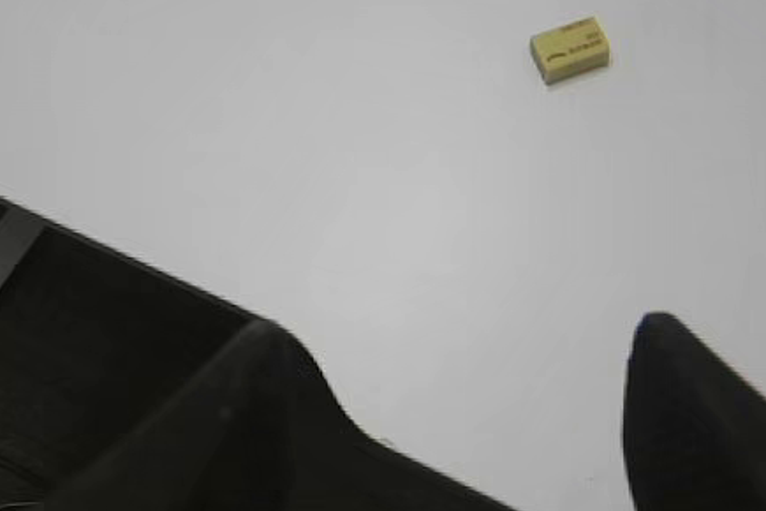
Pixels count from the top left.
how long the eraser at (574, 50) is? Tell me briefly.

Estimated 3.3 cm.

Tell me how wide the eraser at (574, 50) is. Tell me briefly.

I'd estimate 2.3 cm.

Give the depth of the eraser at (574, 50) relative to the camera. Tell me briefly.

Roughly 38.7 cm.

